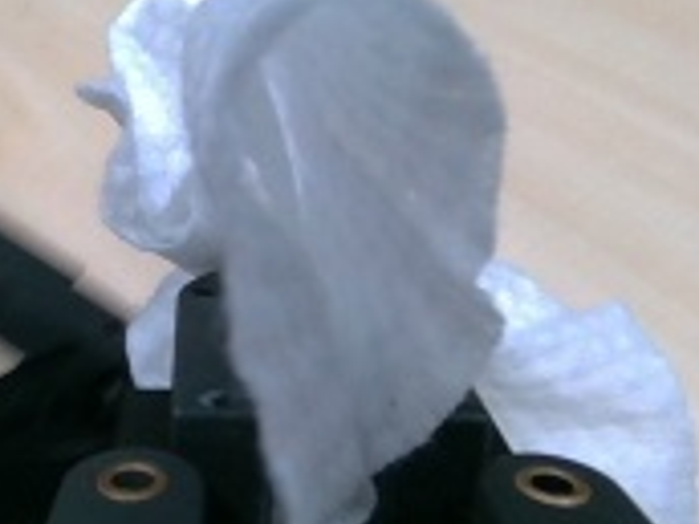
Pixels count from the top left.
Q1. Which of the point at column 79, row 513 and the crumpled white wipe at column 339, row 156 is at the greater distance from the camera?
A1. The crumpled white wipe at column 339, row 156

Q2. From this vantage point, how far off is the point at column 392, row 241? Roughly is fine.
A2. 3 in

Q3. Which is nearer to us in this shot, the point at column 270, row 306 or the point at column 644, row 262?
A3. The point at column 270, row 306

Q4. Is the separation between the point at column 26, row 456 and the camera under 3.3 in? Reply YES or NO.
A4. NO

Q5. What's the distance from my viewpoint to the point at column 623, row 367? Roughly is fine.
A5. 4 in

